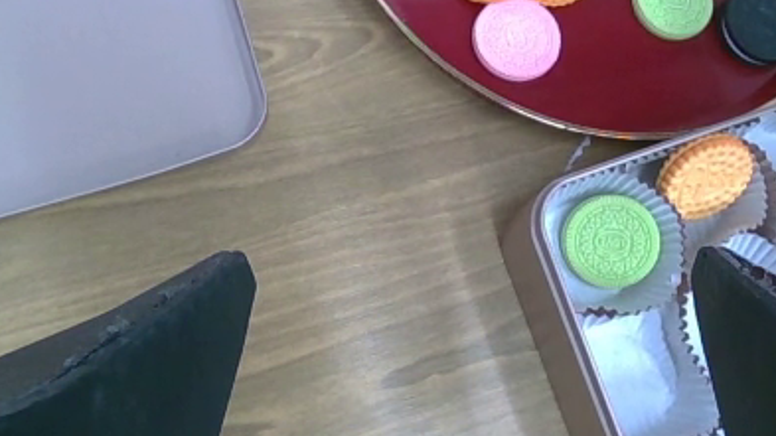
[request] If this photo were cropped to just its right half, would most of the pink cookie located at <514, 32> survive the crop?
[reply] yes
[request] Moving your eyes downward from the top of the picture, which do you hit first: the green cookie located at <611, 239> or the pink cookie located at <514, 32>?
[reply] the pink cookie
